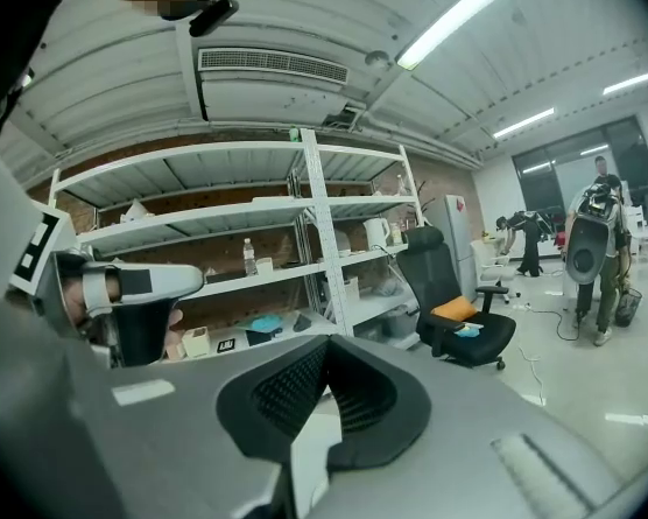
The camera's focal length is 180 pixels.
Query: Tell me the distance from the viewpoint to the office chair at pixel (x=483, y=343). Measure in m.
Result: 0.652 metres from the camera.
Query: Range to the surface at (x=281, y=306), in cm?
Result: Somewhere near 158.4 centimetres.
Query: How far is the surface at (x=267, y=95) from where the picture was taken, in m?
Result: Close to 1.130 metres.
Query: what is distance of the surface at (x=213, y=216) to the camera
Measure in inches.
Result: Roughly 33.2 inches from the viewpoint.
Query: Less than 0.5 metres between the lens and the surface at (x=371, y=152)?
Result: Nope
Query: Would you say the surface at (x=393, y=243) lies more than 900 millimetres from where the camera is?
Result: Yep
